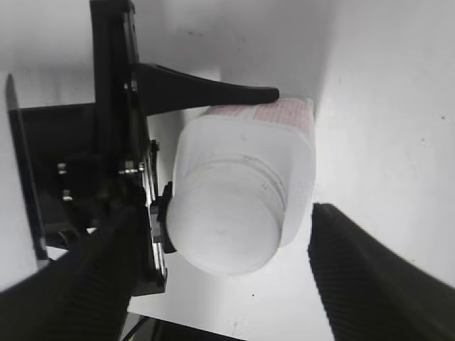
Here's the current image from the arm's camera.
Image-space vertical direction needed to move the bottle onto the cap near (223, 223): up or down?
down

I need to know whether the cap near (223, 223) is too wide for fingers that open to 0.08 meters. Is it?
no

